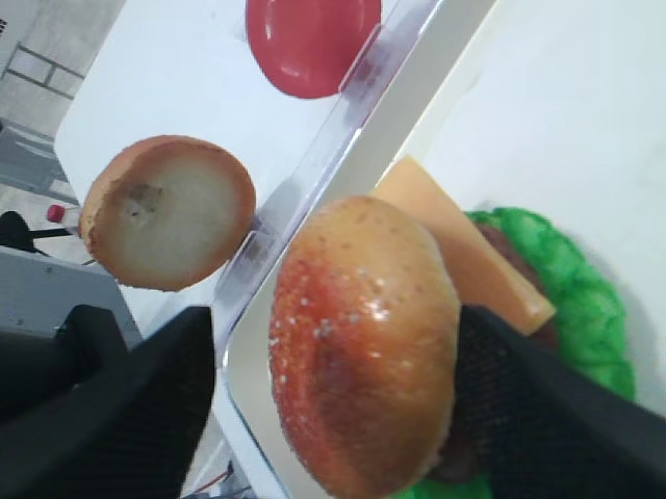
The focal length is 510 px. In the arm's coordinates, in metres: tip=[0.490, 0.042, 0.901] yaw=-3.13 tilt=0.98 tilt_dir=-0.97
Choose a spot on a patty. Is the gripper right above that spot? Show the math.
Patty: at (459, 462)
Going straight down, the gripper lands at: (345, 340)
Offset right in the picture ≈ -0.005 m, ignoring height (the point only appears right of the landing spot because of the viewpoint)
Offset up in the picture ≈ -0.029 m
Picture right, in the arm's axes = (cos(yaw), sin(yaw)) = (cos(-3.13), sin(-3.13)) = (-1.000, -0.012)
Picture up, in the arm's axes = (-sin(yaw), cos(yaw)) = (0.012, -1.000)
Move = offset right * picture right + offset up * picture up = -0.005 * (-1.000, -0.012) + (-0.029) * (0.012, -1.000) = (0.005, 0.029) m
Goal = tip + move = (0.490, 0.042) + (0.005, 0.029) = (0.495, 0.071) m
Length of the move = sqrt(0.005^2 + 0.029^2) = 0.029 m
Lined up (within 0.02 m)? 0.029 >= 0.02, so no
